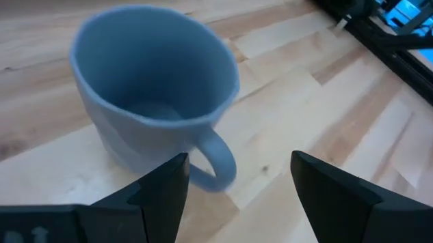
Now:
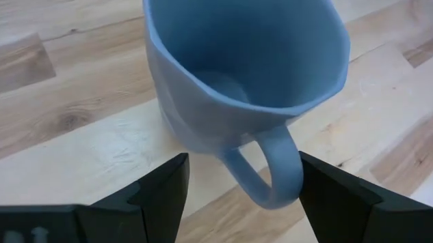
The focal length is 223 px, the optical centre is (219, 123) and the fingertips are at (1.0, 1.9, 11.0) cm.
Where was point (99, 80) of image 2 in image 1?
[34, 112]
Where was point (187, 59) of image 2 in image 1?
[121, 96]
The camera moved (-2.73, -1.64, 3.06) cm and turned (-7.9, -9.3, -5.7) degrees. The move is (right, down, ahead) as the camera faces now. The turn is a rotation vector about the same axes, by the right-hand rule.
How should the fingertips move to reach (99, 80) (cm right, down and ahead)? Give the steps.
In image 1: (34, 112)
Lens distortion: small, but there's too little parallax to triangulate reliably
Estimated depth: about 17.4 cm
Right of the camera = (x - centre x) * depth / focal length = (99 - 219) * 17.4 / 223 = -9.4 cm
Down from the camera = (y - centre y) * depth / focal length = (80 - 123) * 17.4 / 223 = -3.4 cm
Offset = (right, down, depth) - fingertips = (-9.4, -3.4, 17.4) - (1.0, 1.9, 11.0) = (-10.4, -5.3, 6.4) cm
Is that point where the fingertips would close? no
